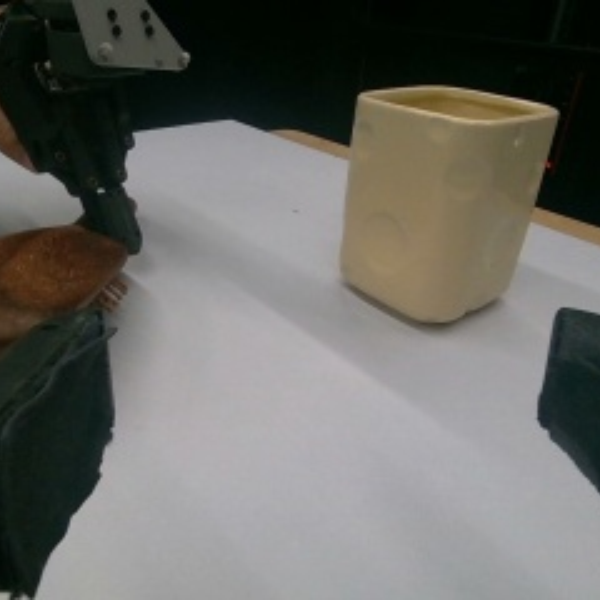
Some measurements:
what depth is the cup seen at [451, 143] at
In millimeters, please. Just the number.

240

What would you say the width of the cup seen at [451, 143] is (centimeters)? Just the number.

9.6

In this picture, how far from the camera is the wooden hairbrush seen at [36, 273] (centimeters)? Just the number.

24.5

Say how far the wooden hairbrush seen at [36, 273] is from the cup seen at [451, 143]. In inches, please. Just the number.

7.7

